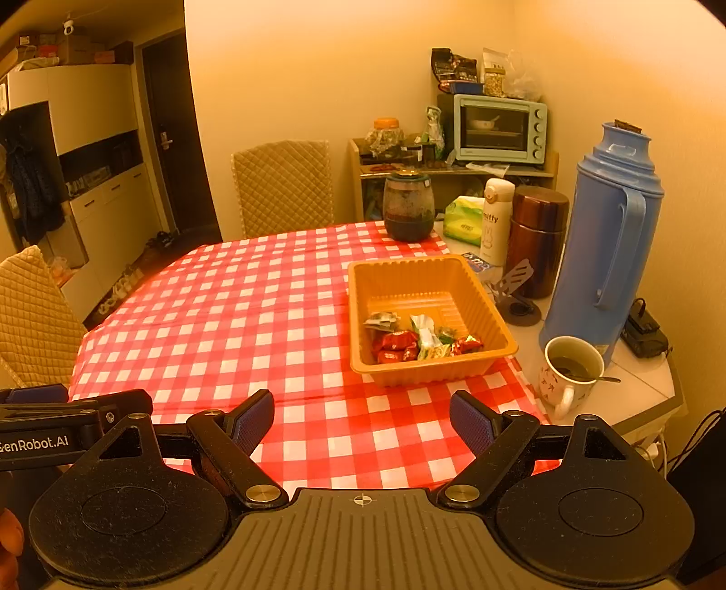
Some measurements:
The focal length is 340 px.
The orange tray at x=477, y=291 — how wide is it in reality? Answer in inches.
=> 8.5 inches
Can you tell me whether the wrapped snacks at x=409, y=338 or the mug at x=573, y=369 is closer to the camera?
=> the mug
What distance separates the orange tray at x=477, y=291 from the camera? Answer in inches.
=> 20.5 inches
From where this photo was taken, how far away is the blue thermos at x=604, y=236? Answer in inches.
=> 12.7 inches
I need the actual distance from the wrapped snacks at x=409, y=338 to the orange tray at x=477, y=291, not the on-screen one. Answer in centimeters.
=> 13.9 centimeters
